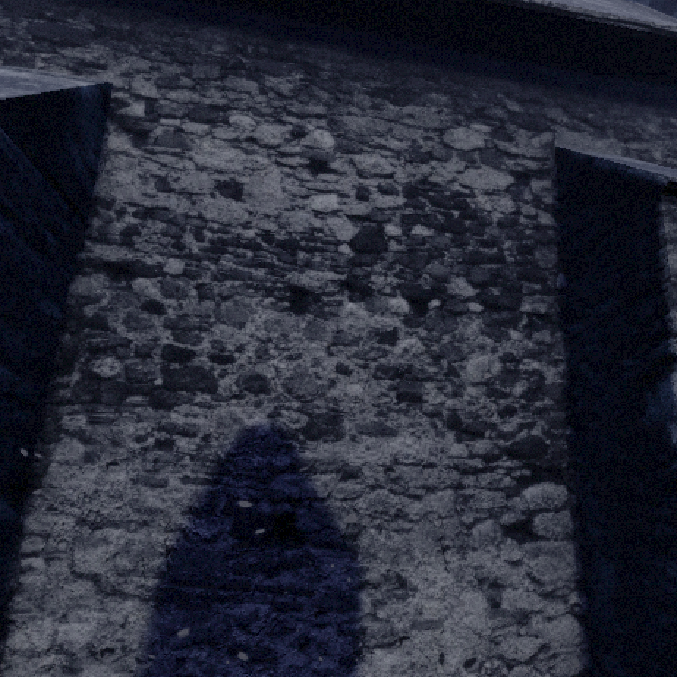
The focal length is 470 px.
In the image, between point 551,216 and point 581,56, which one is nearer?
point 551,216

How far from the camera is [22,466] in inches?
118

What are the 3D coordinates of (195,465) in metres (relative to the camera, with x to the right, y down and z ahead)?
(-0.92, 0.84, 3.13)

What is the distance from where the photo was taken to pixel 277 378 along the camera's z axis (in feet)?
11.0

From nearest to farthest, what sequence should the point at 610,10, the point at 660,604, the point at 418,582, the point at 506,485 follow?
1. the point at 660,604
2. the point at 418,582
3. the point at 506,485
4. the point at 610,10

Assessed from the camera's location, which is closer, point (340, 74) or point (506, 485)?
point (506, 485)

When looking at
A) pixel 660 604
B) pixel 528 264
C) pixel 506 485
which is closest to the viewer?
pixel 660 604

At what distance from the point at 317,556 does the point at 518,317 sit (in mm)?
2328

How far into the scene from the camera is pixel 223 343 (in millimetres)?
3396

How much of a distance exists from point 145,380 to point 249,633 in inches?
69.3

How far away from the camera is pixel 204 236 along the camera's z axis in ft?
11.9

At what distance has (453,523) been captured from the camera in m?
3.11

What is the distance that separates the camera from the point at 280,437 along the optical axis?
127 inches

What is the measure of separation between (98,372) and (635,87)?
5.30 m

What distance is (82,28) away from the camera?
4.08 metres

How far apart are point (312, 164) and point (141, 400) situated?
2.20m

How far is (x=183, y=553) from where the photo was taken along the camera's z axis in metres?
2.96

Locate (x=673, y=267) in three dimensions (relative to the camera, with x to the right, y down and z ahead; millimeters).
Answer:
(1979, -419, 2610)

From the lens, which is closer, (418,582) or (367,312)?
(418,582)

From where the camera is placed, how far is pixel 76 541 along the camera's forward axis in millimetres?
2952

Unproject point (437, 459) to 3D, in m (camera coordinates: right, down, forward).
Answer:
(0.72, 0.87, 3.24)

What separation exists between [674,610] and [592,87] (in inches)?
175

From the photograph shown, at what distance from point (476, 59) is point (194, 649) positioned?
514 centimetres
